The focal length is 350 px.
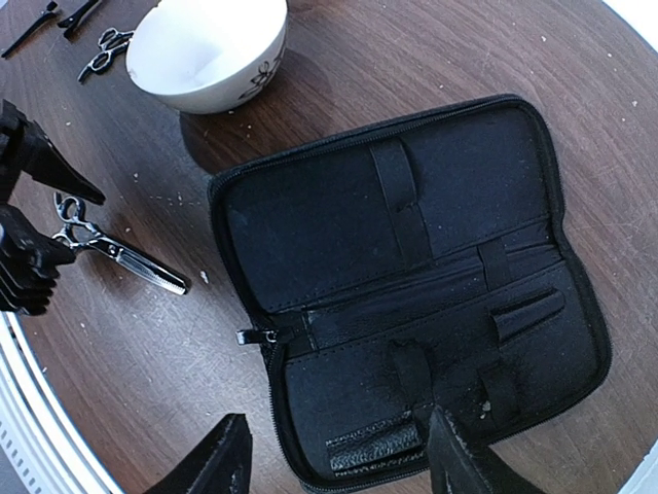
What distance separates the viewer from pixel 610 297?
0.20 metres

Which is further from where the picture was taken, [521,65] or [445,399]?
[521,65]

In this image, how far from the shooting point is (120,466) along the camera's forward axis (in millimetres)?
199

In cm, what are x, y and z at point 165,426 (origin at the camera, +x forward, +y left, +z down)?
(20.5, 12.0, 12.9)

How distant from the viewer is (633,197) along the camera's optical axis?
8.55 inches

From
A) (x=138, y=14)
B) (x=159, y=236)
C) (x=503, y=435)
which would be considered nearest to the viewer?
(x=503, y=435)

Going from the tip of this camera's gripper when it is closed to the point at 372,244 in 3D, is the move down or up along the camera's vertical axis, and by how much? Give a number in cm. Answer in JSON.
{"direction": "up", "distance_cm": 5.5}

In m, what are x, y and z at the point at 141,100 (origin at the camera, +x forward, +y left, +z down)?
(0.255, 0.168, -0.126)

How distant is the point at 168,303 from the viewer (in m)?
0.22

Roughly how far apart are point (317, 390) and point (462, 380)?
8.7cm

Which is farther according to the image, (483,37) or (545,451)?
(483,37)

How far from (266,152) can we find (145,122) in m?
0.12

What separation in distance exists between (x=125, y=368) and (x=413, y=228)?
0.22 meters

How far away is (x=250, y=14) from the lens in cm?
21.3

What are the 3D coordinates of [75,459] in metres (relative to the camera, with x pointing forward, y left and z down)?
(0.200, 0.220, 0.183)

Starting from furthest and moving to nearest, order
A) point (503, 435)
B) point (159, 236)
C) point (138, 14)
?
point (138, 14) → point (159, 236) → point (503, 435)

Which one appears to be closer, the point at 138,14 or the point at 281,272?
the point at 281,272

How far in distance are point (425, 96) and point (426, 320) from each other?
0.532 feet

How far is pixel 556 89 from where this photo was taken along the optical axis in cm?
23.8

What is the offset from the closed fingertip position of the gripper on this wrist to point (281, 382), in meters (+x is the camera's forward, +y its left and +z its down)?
(0.106, 0.034, 0.028)

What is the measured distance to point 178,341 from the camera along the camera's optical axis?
216mm

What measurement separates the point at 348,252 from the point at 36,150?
19.3 centimetres

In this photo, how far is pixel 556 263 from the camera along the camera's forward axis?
0.20m

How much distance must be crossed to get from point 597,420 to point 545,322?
0.10 metres

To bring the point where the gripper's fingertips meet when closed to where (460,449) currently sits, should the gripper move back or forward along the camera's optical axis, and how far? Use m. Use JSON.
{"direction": "back", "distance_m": 0.023}

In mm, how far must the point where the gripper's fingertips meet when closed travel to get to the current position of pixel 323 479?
119

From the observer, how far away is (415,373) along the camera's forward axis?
0.19 metres
